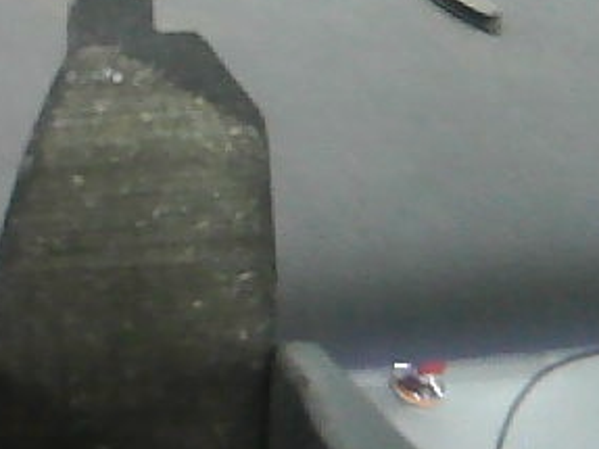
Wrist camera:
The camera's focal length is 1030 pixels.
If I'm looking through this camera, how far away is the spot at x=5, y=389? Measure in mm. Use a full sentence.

From the viewpoint of this photo, the spot at x=5, y=389 is 112 millimetres away.

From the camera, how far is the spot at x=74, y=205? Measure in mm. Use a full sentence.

In this image, the depth of the spot at x=74, y=205 is roughly 119 millimetres.

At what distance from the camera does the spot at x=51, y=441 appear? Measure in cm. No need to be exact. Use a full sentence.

The z-distance from the camera to the spot at x=51, y=441 is 11 centimetres.

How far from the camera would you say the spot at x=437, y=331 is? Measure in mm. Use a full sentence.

The spot at x=437, y=331 is at a depth of 608 millimetres.

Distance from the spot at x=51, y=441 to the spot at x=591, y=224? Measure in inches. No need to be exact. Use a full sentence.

Measured in 3D, the distance from the spot at x=591, y=224 to the spot at x=51, y=441 is 23 inches.

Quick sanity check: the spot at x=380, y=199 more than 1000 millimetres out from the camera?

No

